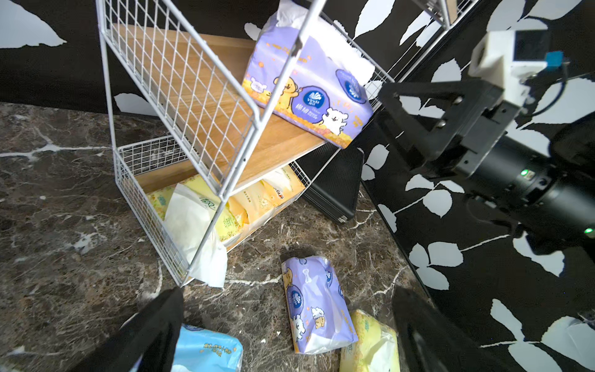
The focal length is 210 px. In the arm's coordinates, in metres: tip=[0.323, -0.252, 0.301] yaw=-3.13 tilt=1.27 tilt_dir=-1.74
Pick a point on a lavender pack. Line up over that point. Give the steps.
Lavender pack: at (323, 102)
Spot straight below the gripper: (191, 353)
Error right in the picture ~ 0.032 m
Error up in the picture ~ 0.182 m
Picture right, in the arm's axes = (cos(yaw), sin(yaw)) = (cos(-3.13), sin(-3.13)) = (-1.000, -0.012)
Picture up, in the arm's axes = (-sin(yaw), cos(yaw)) = (0.012, -1.000)
Move = error right * picture right + error up * picture up = 0.032 * (-1.000, -0.012) + 0.182 * (0.012, -1.000) = (-0.030, -0.182) m
New position = tip + move = (0.323, -0.252) + (-0.030, -0.182) = (0.293, -0.434) m
Distance to move = sqrt((-0.030)**2 + (-0.182)**2) = 0.184 m
Lined up to begin with (within 0.02 m)? 0.184 >= 0.02, so no
